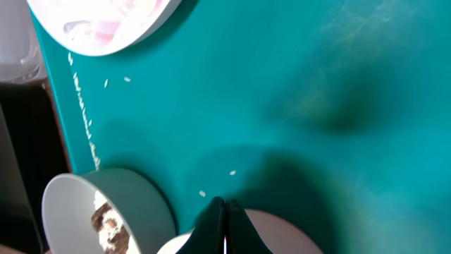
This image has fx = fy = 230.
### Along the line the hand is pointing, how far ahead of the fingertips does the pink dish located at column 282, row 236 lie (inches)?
roughly 0.9 in

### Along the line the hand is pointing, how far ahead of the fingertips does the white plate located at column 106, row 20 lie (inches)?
roughly 4.5 in

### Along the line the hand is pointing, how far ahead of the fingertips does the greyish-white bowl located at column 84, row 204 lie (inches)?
roughly 3.2 in

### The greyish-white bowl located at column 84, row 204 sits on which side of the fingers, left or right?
left

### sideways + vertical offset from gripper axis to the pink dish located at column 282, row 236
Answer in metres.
0.034 m right, then 0.044 m down

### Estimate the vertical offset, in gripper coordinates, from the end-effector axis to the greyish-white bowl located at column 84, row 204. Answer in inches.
3.1 in down

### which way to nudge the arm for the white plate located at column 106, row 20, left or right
left

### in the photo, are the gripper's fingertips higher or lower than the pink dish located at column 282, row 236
higher

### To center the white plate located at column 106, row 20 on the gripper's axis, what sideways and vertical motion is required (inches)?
3.5 in left, then 2.7 in up

